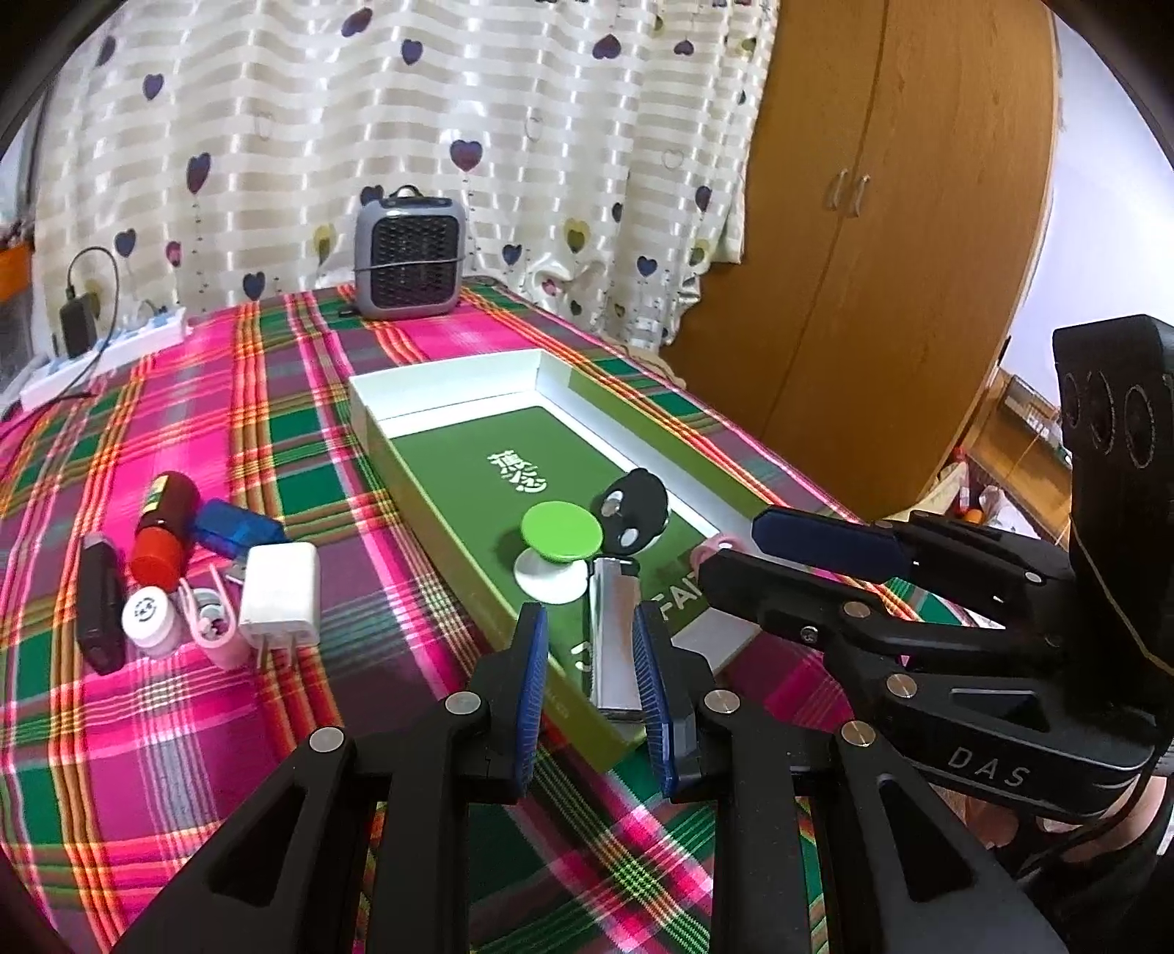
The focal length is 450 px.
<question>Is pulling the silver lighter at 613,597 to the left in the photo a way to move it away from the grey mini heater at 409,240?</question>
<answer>No.</answer>
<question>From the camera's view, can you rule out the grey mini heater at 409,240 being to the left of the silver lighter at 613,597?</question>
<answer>No.</answer>
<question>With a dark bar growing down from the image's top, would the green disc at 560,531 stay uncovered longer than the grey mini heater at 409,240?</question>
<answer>Yes.</answer>
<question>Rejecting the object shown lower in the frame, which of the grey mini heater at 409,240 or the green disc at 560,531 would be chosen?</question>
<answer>The grey mini heater.</answer>
